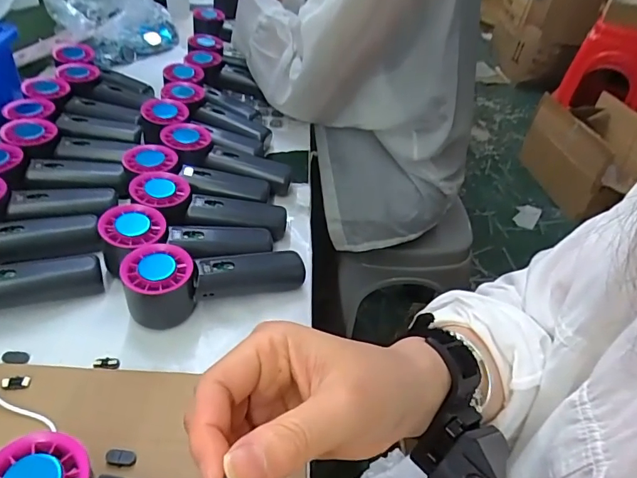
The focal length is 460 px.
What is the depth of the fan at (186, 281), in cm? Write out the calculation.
Opposite edges: (127, 307), (297, 253)
True size: about 16.2 cm
Size in the image = sqrt((297 - 127)^2 + (307 - 253)^2) = 178 px
Depth = focal length * true size / size in the image = 460 * 16.2 / 178 = 41.9 cm
